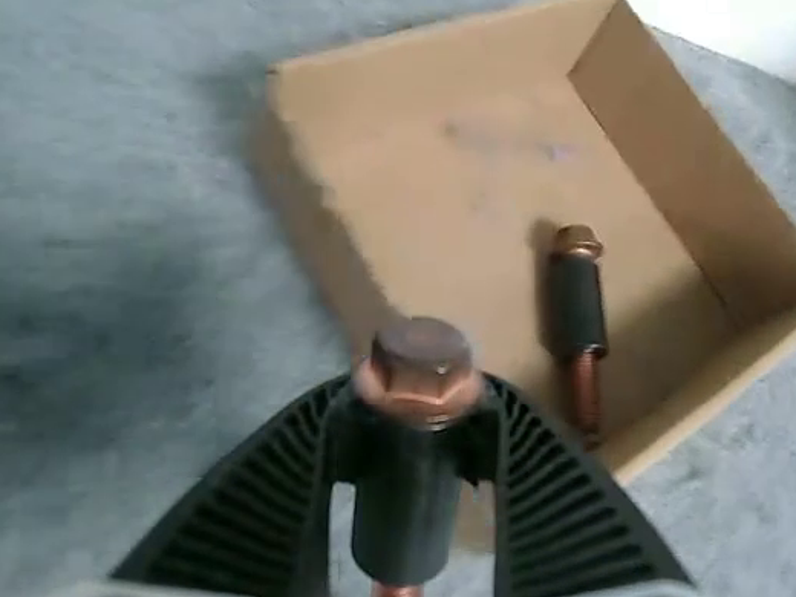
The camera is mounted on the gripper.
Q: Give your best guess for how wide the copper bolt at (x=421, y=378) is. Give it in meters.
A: 0.019 m
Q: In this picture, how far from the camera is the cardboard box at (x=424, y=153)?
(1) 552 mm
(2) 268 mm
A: (2)
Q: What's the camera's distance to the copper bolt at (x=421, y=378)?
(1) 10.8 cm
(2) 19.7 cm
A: (1)
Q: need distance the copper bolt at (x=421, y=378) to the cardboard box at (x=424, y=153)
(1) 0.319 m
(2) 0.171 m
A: (2)
